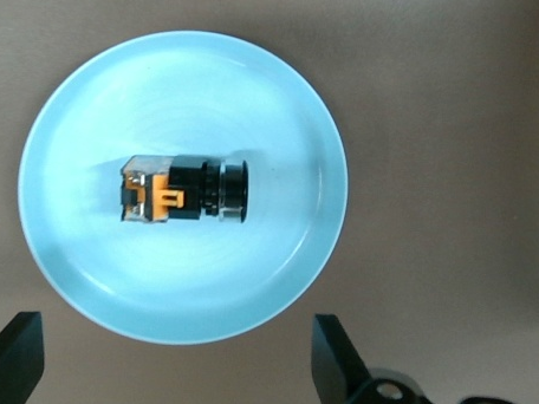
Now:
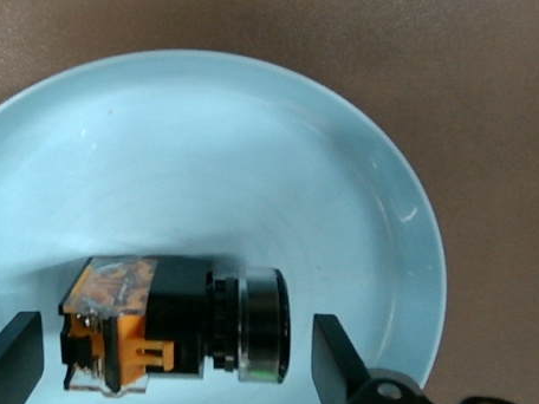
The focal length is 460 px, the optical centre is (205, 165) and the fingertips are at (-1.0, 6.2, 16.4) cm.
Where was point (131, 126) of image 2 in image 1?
[161, 76]
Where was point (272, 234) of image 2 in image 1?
[245, 147]
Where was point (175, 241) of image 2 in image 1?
[185, 148]
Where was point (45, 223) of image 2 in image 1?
[108, 133]
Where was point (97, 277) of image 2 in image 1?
[140, 161]
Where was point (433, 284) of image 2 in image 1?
[340, 180]
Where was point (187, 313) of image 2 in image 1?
[191, 177]
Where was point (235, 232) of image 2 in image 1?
[222, 144]
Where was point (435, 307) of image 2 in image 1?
[341, 193]
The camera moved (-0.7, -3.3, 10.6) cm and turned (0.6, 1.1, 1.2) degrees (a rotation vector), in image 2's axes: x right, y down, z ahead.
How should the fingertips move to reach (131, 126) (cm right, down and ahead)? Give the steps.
Same point in image 1: (161, 76)
Lens distortion: small
Without the rotation = (161, 76) rotated by (-0.6, -1.1, -1.2) degrees = (150, 82)
Disparity in y = 82 - 126 = -44 px
Pixels from centre = 82 - 165 = -83 px
Depth = (focal length × move down - pixels from centre × move ahead) / disparity = (460 × (-3.3) - (-83) × 10.6) / (-44) = (-1518 - (-879.8)) / (-44) = -638.2 / (-44) = 14.5 cm
Right of the camera = (x - centre x) × depth / focal length = (131 - 205) × 14.5 / 460 = -2.3 cm
Down from the camera = (y - centre y) × depth / focal length = (126 - 165) × 14.5 / 460 = -1.2 cm
Offset = (right, down, depth) - fingertips = (-2.3, -1.2, 14.5) - (-1.0, 6.2, 16.4) = (-1.3, -7.4, -1.9) cm
Between the fingers? no
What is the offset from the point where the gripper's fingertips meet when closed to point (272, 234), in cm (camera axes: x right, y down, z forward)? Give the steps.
Same point in image 1: (245, 147)
Lens distortion: small
Without the rotation = (245, 147) rotated by (-0.6, -1.1, -1.2) degrees = (236, 151)
Disparity in y = 151 - 234 = -83 px
Pixels from centre = 151 - 165 = -14 px
Depth = (focal length × move down - pixels from centre × move ahead) / disparity = (460 × (-3.3) - (-14) × 10.6) / (-83) = (-1518 - (-148.4)) / (-83) = -1369.6 / (-83) = 16.5 cm
Right of the camera = (x - centre x) × depth / focal length = (272 - 205) × 16.5 / 460 = 2.4 cm
Down from the camera = (y - centre y) × depth / focal length = (234 - 165) × 16.5 / 460 = 2.5 cm
Offset = (right, down, depth) - fingertips = (2.4, 2.5, 16.5) - (-1.0, 6.2, 16.4) = (3.4, -3.7, 0.1) cm
Between the fingers? no
